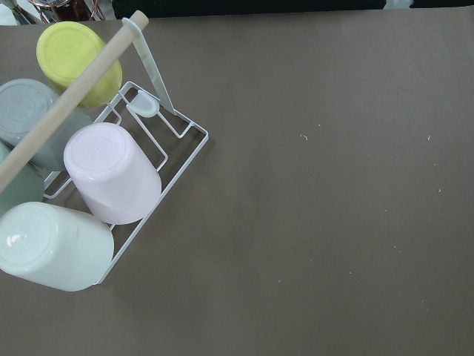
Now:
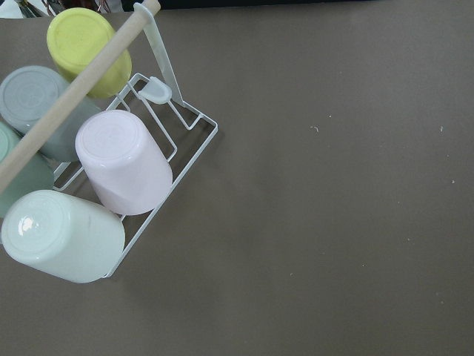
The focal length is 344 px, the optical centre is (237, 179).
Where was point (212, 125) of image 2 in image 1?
[203, 133]
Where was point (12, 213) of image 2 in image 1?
[0, 226]
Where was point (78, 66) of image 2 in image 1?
[68, 79]
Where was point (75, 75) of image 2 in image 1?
[64, 88]
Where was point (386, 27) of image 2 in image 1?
[376, 37]
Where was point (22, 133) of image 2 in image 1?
[12, 145]
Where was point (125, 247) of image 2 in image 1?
[115, 255]
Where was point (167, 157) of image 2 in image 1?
[156, 166]
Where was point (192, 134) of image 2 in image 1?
[182, 142]
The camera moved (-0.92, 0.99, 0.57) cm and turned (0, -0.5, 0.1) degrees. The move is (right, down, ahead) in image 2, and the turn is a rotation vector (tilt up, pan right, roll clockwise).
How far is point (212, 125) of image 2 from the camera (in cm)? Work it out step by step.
Match in image 1: (203, 133)
Lens distortion: small
Without the rotation = (203, 133) rotated by (0, 0.5, -0.1) degrees = (206, 133)
Disparity in y = 133 - 125 = 8 px, too small to triangulate
Depth by eye ~ 44.3 cm
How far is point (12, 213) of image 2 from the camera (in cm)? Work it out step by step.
Match in image 1: (0, 226)
Lens distortion: small
Without the rotation = (0, 226) rotated by (0, 0.5, -0.1) degrees = (4, 226)
Disparity in y = 226 - 213 = 13 px
Pixels from centre = 226 - 179 = 47 px
Depth = (focal length * move down - pixels from centre * move ahead) / disparity = (344 * 0.99 - 47 * 0.57) / 13 = (340.56 - 26.79) / 13 = 313.77 / 13 = 24.1 cm
